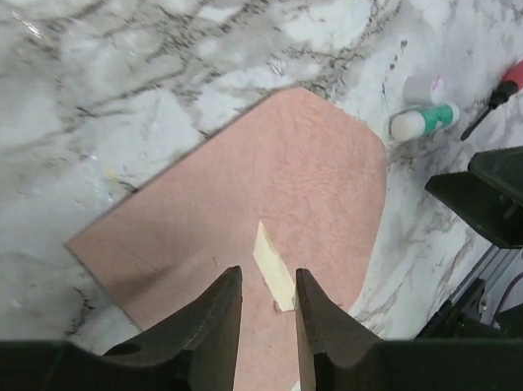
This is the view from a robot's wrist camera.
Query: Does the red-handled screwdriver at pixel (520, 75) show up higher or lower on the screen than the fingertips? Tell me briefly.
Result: In the photo, the red-handled screwdriver at pixel (520, 75) appears higher than the fingertips.
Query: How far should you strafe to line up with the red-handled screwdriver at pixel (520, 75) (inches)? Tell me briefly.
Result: 10.3 inches to the right, roughly.
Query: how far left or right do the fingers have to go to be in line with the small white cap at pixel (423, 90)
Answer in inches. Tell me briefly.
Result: Looks like 4.0 inches to the right.
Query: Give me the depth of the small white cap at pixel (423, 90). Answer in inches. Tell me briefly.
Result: It's roughly 10.4 inches from the lens.
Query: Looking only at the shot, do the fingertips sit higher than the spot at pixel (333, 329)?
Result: Yes.
